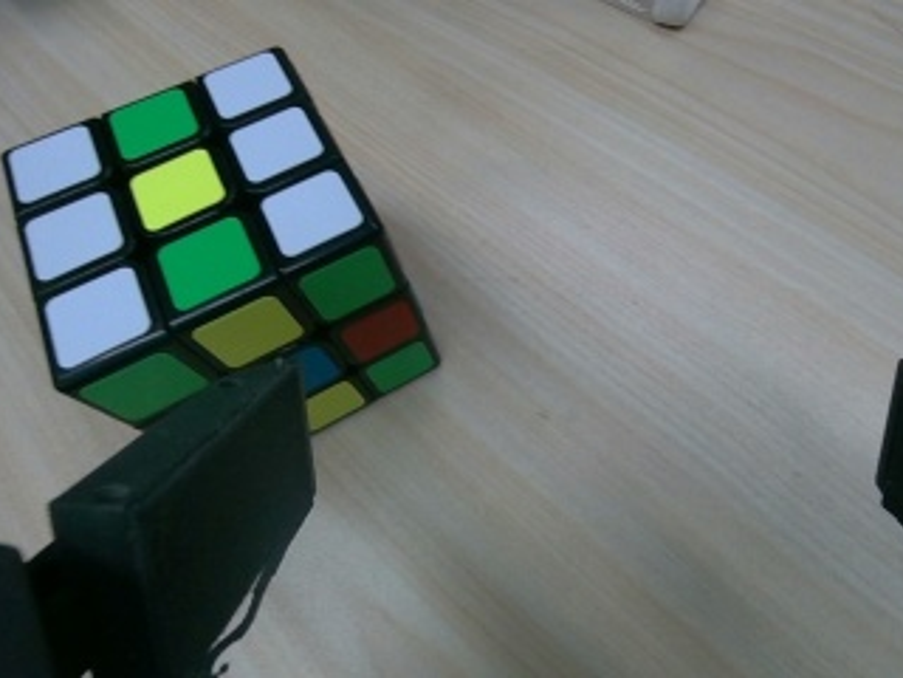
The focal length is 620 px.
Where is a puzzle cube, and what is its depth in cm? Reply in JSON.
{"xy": [210, 258], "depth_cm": 10.2}
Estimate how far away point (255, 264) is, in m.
0.101
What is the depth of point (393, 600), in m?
0.129
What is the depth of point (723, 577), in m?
0.128
